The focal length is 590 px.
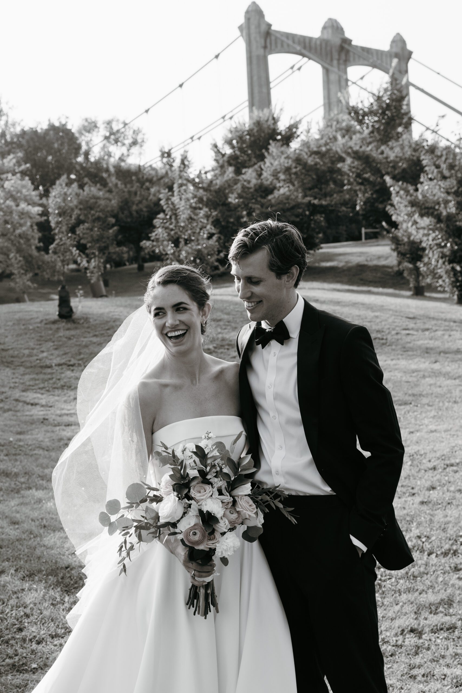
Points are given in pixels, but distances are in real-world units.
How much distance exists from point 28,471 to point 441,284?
46.3ft

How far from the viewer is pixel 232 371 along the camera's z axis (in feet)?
9.97

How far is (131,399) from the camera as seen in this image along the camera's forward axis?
275 centimetres

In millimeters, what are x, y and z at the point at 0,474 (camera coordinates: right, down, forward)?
(-2664, 1482, 6789)

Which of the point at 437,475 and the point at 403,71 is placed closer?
the point at 437,475

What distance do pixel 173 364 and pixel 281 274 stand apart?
0.76 metres

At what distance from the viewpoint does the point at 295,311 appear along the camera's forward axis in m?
2.69

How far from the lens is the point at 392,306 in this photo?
15.4 m

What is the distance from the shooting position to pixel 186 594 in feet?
8.48

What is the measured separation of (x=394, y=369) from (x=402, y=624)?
724 centimetres

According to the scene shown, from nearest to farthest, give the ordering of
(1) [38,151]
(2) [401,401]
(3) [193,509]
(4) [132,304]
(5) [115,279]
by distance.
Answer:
(3) [193,509]
(2) [401,401]
(4) [132,304]
(5) [115,279]
(1) [38,151]

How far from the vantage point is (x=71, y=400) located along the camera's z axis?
9.95 metres

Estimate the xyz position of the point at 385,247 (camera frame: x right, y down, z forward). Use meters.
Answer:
(7.81, -4.98, 29.66)

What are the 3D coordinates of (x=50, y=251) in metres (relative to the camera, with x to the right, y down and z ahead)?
(-7.75, -4.07, 25.17)

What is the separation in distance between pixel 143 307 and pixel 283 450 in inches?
47.8

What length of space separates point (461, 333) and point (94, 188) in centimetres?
2114

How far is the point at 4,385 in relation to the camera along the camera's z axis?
416 inches

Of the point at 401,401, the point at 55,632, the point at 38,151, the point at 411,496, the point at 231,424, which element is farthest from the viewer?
the point at 38,151

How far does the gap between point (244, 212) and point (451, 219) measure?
9.60 metres

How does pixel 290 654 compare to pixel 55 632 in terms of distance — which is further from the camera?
pixel 55 632

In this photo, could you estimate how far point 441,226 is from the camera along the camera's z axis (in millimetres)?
16234

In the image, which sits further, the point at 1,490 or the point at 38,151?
the point at 38,151

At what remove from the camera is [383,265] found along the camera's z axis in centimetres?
2605
